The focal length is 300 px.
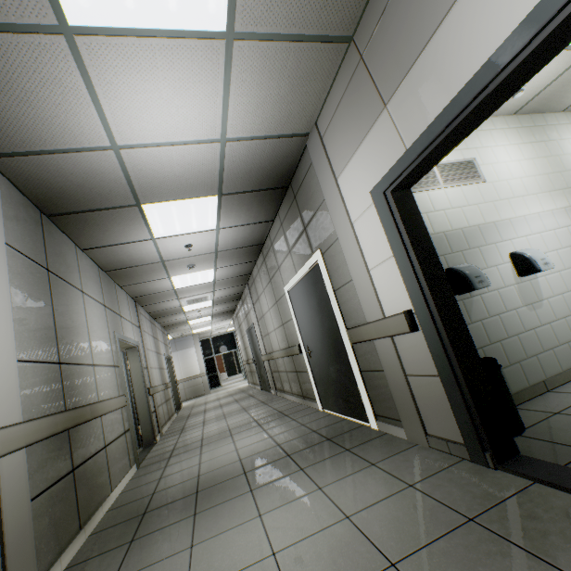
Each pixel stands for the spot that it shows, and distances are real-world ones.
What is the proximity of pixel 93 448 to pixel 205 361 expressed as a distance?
16556 millimetres

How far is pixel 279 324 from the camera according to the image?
21.0 feet

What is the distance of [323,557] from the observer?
1598mm

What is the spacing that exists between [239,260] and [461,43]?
5.52 metres

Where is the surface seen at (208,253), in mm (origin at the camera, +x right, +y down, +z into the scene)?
(-1522, -626, 5795)

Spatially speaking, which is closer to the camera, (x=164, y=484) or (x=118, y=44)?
(x=118, y=44)

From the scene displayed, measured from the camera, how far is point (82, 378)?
11.1ft

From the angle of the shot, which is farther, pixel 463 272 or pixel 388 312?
pixel 463 272

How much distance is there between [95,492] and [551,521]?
377 cm

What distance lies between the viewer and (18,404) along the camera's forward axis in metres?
2.11

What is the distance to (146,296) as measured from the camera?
286 inches

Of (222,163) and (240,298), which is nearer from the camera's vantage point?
(222,163)

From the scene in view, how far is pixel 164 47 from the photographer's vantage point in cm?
204

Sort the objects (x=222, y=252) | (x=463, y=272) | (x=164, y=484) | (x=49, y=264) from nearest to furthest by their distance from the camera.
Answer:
(x=463, y=272) < (x=49, y=264) < (x=164, y=484) < (x=222, y=252)

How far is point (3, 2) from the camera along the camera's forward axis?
1.59 meters

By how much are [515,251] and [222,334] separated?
1827cm

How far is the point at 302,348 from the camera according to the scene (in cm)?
516

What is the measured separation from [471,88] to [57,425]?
3804 mm

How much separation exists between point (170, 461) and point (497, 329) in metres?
4.72

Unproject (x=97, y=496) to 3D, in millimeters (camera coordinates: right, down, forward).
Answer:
(-1979, 2220, 3076)

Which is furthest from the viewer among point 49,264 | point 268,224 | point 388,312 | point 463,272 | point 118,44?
point 268,224

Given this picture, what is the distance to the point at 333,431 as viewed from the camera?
3.67m

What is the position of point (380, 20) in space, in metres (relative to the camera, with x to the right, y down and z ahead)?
(0.66, -1.85, 2.10)
